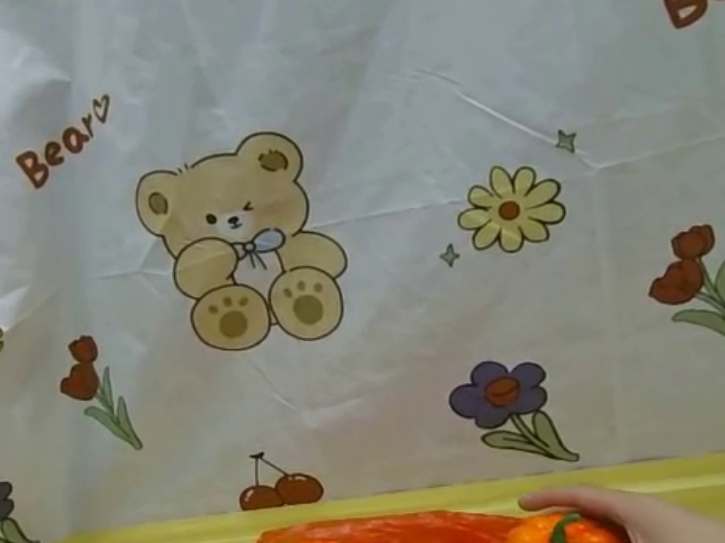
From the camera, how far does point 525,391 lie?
2.399ft

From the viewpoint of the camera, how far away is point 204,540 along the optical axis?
2.485 feet

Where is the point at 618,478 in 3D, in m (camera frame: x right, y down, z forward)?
(0.249, 0.224, 0.714)

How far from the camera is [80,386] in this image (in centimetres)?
79.3

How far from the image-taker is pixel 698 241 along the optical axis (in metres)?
0.687

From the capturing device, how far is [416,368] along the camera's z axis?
730mm

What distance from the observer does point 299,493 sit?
792 mm

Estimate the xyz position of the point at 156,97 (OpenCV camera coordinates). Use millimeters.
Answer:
(-182, -168, 660)

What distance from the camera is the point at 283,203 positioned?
0.695 m

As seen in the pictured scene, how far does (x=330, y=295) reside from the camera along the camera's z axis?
2.363ft

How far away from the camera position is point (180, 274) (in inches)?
27.82

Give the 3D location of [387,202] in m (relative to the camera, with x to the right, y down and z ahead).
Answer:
(0.022, -0.069, 0.690)

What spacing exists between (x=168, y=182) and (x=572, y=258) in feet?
1.235
